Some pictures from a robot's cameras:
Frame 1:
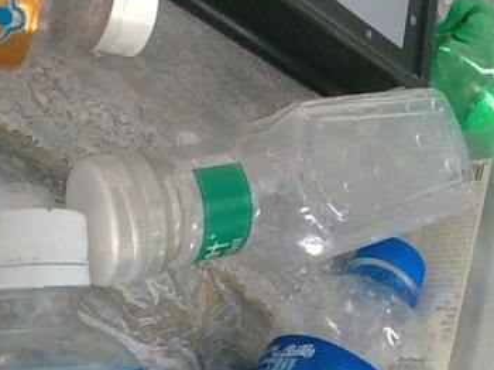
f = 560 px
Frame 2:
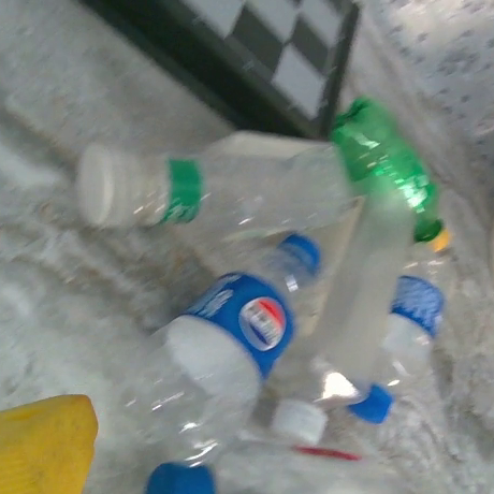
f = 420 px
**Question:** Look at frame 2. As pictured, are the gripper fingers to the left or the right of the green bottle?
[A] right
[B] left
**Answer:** B

